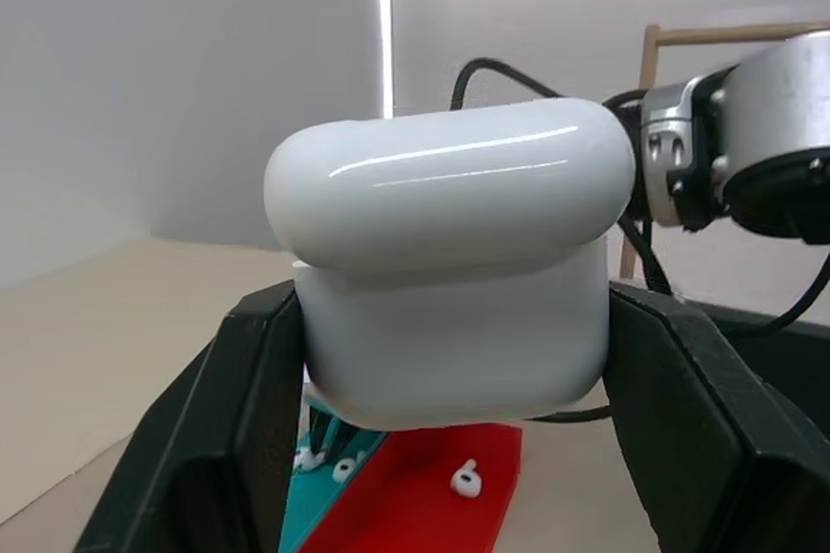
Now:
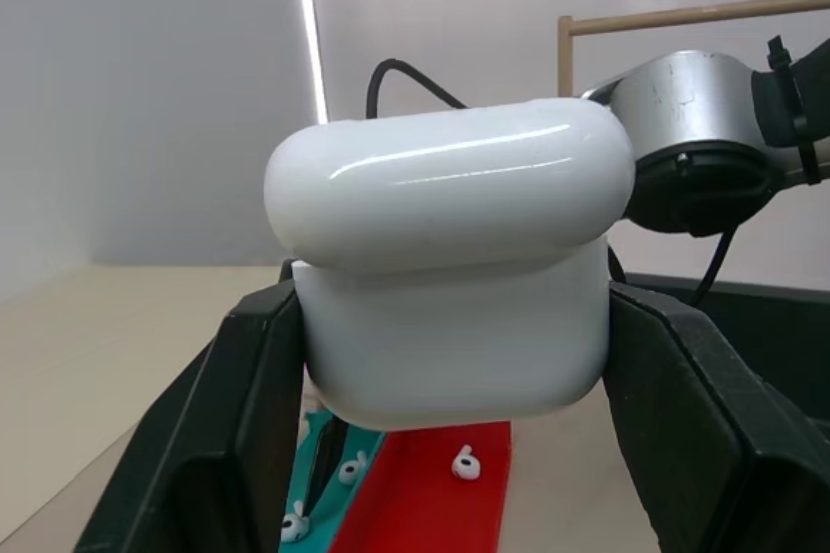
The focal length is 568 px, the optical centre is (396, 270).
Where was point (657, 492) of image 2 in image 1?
on the gripper
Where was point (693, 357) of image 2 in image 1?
on the gripper
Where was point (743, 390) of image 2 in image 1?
on the gripper
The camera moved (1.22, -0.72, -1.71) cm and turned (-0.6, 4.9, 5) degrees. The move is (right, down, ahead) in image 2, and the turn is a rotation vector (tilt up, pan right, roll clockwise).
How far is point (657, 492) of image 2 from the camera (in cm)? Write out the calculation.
Match in image 1: it moves with the camera, so can't triangulate
Estimated depth ≈ 7.6 cm
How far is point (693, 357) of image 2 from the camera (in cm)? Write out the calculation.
Match in image 1: it moves with the camera, so can't triangulate
Estimated depth ≈ 7.0 cm
